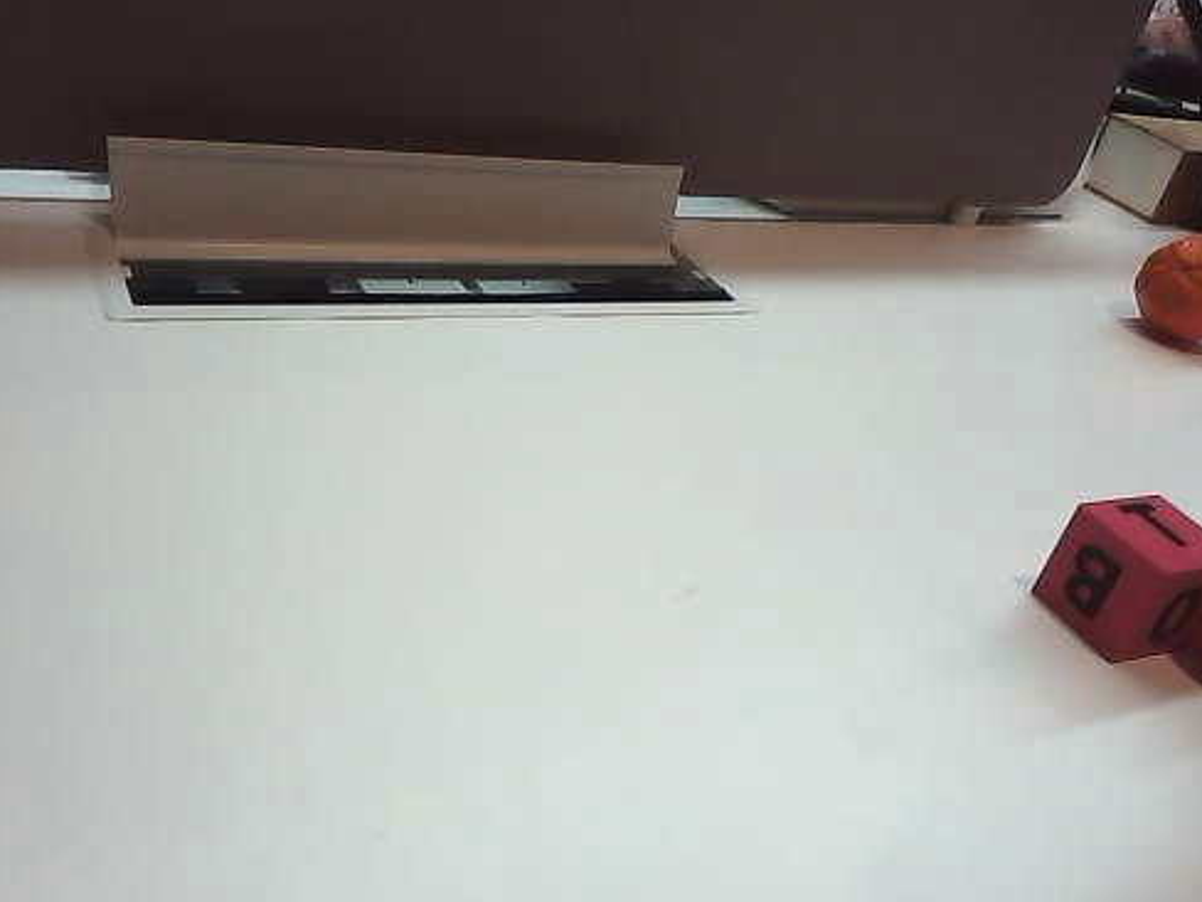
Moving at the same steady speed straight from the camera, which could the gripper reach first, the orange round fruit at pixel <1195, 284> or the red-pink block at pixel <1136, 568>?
the red-pink block
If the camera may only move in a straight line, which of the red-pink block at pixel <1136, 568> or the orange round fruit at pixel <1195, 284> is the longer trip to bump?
the orange round fruit
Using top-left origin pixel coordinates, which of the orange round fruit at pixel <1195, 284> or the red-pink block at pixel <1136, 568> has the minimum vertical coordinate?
the orange round fruit
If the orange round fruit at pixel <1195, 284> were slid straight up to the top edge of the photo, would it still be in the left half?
no
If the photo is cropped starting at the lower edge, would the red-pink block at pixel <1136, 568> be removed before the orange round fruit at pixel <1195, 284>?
yes
